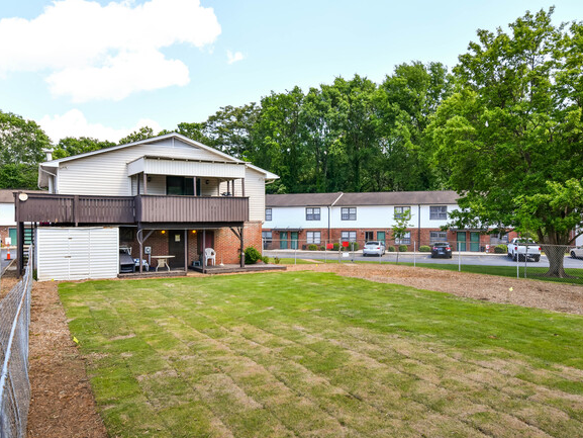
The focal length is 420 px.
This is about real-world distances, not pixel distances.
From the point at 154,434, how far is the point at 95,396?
62.9 inches

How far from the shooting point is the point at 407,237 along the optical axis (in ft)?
145

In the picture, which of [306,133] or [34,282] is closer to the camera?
[34,282]

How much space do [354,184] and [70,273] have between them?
4791 centimetres

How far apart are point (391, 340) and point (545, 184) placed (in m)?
16.7

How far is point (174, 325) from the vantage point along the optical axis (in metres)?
10.1

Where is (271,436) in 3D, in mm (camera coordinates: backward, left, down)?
(-4808, 227, 2456)

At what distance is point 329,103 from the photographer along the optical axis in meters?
59.7

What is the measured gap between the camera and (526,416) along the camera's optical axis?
204 inches

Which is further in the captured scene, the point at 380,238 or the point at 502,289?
the point at 380,238

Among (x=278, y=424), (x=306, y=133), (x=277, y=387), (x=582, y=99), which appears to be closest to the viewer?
(x=278, y=424)

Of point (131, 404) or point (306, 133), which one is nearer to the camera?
point (131, 404)

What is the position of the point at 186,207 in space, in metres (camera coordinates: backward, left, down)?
(-20.57, 5.05, -0.54)

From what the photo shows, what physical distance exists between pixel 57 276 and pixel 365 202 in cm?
3298

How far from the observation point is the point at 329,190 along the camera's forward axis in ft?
206

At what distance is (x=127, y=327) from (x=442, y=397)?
7.11 metres

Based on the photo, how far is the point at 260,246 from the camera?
1027 inches

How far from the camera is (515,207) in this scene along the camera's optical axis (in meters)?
21.9

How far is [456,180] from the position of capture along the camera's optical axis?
26348mm

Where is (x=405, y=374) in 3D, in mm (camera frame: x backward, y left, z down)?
(-6609, -1790, 2436)

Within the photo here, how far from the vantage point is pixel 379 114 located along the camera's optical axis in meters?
60.0

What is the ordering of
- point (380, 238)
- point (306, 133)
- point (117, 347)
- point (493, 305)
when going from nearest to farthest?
point (117, 347) → point (493, 305) → point (380, 238) → point (306, 133)

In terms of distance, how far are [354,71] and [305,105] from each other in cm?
1021
